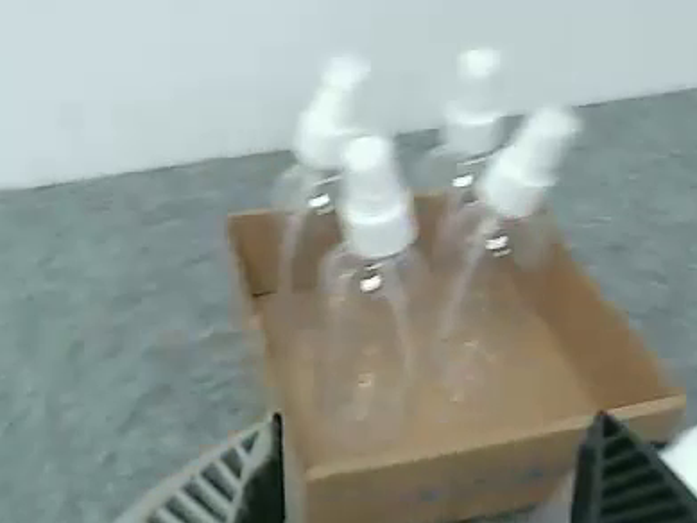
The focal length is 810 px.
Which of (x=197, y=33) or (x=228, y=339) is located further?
(x=197, y=33)

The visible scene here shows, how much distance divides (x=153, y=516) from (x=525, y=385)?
307 millimetres

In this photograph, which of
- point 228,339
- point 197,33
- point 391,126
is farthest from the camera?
point 391,126

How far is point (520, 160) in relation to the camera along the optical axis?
0.980ft

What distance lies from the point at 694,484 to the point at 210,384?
0.851 feet

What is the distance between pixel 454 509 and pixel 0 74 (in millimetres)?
328

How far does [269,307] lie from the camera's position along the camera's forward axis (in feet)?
1.358

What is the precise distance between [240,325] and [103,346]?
0.218 feet

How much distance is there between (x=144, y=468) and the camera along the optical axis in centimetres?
33.7

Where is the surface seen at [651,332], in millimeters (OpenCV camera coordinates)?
(159, 37, 420)

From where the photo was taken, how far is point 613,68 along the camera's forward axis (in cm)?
60.1

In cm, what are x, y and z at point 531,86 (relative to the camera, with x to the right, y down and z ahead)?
(13.1, -12.4, 58.2)

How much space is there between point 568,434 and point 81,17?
0.329 meters

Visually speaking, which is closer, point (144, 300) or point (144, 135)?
point (144, 300)

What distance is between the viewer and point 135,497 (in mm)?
325

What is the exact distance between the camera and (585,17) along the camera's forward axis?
56.2 centimetres

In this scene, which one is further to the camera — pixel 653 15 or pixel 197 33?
pixel 653 15

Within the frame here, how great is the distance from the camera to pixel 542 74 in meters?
0.579

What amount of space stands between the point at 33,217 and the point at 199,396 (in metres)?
0.170

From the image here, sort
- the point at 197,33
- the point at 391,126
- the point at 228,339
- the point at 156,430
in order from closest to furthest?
the point at 156,430 → the point at 228,339 → the point at 197,33 → the point at 391,126

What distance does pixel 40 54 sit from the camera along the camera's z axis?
1.463ft

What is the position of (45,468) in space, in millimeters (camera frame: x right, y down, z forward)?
(-125, 86, 334)

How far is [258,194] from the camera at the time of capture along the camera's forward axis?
0.495m
